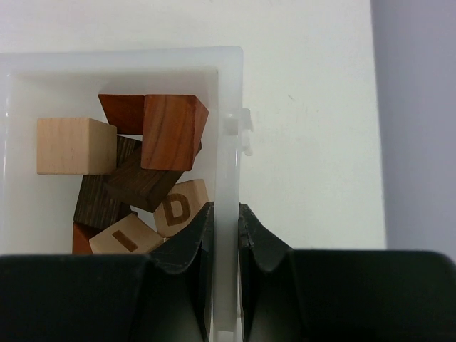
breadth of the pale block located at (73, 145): 2.9 cm
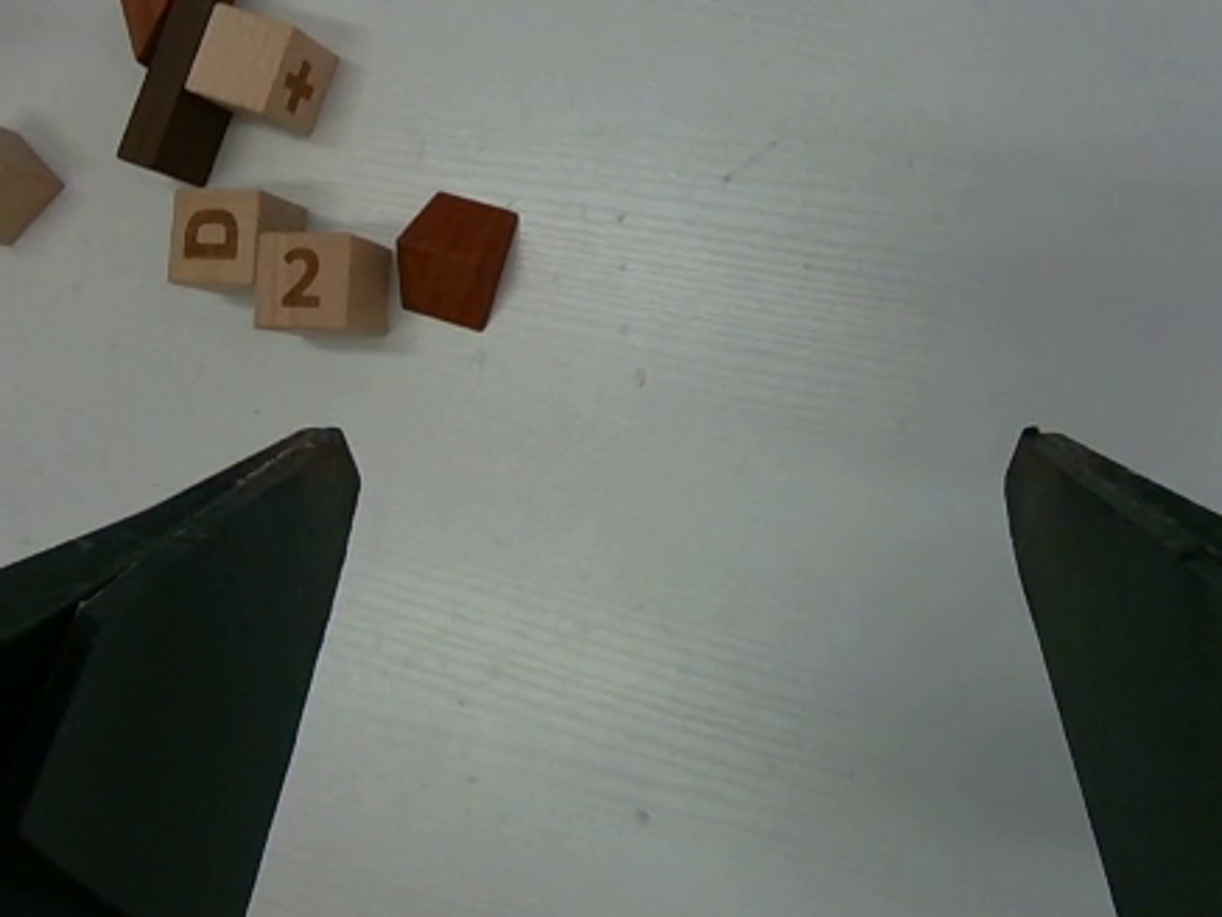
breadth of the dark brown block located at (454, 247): 3.3 cm
